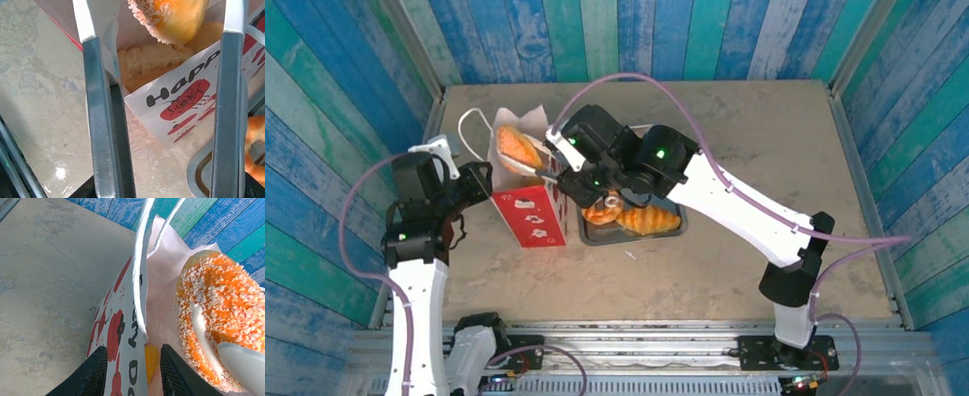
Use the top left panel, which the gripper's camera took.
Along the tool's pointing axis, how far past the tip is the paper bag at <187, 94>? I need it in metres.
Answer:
0.101 metres.
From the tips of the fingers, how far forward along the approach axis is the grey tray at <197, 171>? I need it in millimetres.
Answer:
211 millimetres.
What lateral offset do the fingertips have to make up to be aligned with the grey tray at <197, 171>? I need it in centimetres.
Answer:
3.9 centimetres to the right.
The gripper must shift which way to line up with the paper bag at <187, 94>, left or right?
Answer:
Right.
